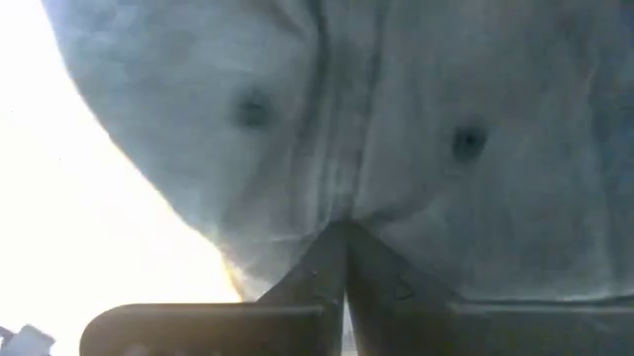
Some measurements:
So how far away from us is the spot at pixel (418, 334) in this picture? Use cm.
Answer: 4.9 centimeters.
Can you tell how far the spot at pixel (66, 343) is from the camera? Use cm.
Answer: Roughly 24.0 centimeters from the viewpoint.
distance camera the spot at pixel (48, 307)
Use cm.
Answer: Roughly 22.6 centimeters.
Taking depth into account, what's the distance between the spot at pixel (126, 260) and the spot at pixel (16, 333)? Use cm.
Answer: Around 12.3 centimeters, point to point.
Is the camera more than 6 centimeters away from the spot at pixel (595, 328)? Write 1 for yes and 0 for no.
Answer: 0
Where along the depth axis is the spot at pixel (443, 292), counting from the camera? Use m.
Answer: 0.062 meters or so.
